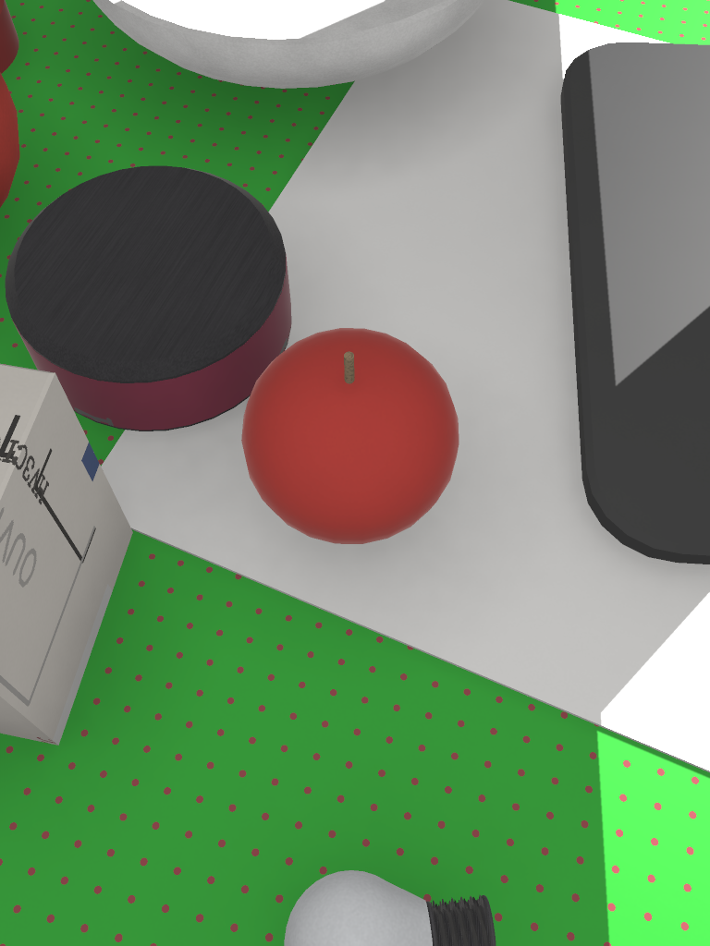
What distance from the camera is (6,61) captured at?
0.380m

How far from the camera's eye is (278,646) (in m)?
0.263

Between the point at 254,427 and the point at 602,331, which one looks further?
the point at 602,331

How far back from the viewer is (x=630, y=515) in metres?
0.270

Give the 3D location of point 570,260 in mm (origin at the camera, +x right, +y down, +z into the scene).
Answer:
(74, -73, 324)

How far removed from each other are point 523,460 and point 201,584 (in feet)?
0.341

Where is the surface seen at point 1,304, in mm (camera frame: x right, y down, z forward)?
(-120, -57, 323)

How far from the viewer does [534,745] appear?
0.250 meters

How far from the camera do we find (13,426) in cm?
20.1

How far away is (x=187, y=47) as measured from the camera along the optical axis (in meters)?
0.322

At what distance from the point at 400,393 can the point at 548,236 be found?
12.8 centimetres

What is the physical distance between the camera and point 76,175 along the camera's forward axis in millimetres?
352

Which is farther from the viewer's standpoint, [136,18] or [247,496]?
[136,18]

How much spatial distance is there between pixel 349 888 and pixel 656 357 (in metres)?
0.182

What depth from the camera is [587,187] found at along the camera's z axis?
33.2cm

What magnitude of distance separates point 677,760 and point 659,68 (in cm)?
25.9

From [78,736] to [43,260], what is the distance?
0.139 m

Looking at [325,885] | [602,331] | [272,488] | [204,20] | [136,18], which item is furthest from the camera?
[204,20]

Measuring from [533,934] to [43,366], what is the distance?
0.203 meters

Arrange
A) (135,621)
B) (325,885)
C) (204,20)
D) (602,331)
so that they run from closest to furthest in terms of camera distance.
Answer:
(325,885)
(135,621)
(602,331)
(204,20)

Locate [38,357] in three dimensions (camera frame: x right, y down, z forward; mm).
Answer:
(-93, -34, 277)

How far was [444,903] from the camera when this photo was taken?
21.4 cm

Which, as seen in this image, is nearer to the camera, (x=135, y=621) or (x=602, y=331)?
(x=135, y=621)
